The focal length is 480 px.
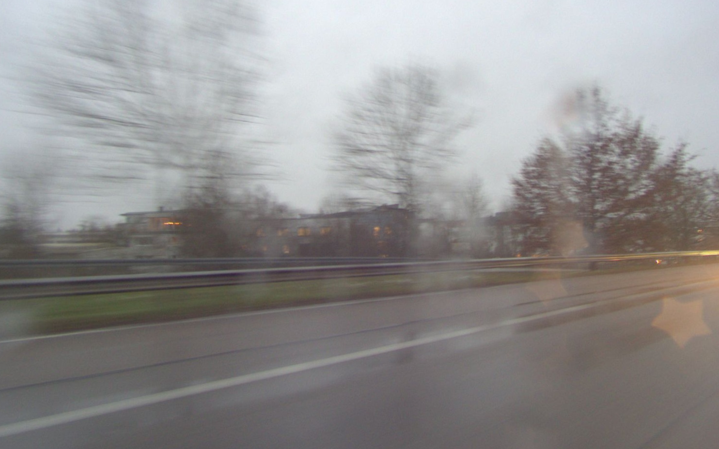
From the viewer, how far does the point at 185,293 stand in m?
15.1

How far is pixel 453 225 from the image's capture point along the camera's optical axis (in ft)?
176

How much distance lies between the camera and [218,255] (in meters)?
28.7

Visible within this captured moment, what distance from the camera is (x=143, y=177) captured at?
1209 centimetres

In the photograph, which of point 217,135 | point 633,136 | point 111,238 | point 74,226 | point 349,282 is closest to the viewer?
point 217,135

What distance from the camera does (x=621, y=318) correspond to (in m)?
8.71

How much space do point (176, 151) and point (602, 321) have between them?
37.3 ft

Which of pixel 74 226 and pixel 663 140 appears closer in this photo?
pixel 74 226

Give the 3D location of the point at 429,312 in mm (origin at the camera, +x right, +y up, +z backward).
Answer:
(1369, -1661, -9406)

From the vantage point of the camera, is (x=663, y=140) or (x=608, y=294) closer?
(x=608, y=294)

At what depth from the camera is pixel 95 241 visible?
2623 centimetres

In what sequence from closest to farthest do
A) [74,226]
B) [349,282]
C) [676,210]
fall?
[349,282] → [74,226] → [676,210]

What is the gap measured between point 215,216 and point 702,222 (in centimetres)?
4488

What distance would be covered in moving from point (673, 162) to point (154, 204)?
35.9m

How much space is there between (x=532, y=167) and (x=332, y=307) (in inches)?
1134

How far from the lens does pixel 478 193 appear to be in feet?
167

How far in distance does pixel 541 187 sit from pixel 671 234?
14.2m

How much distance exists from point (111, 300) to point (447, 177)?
40.1 feet

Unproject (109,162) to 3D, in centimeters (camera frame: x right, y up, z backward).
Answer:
(-643, 154, -1232)

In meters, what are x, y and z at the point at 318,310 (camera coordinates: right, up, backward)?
(-0.82, -1.63, -9.40)

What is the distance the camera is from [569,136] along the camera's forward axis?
33.9 meters

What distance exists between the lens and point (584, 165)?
31.6m
